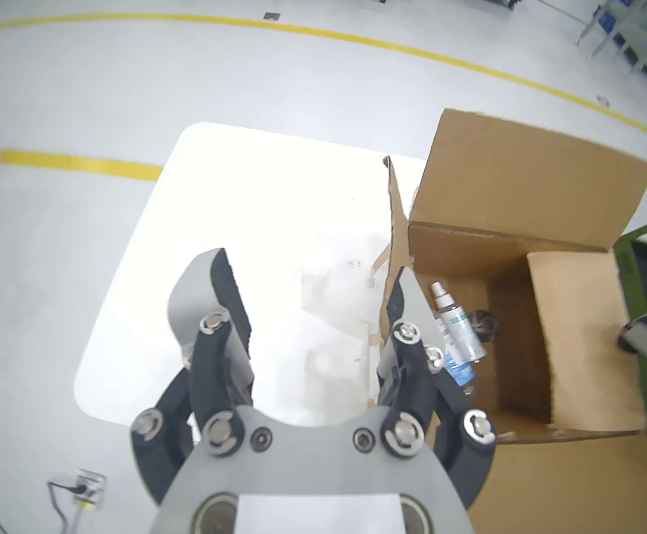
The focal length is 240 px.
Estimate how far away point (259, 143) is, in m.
0.52
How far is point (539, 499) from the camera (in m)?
0.18
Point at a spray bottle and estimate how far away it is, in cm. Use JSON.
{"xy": [455, 323], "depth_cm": 38.1}
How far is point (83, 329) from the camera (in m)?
0.92
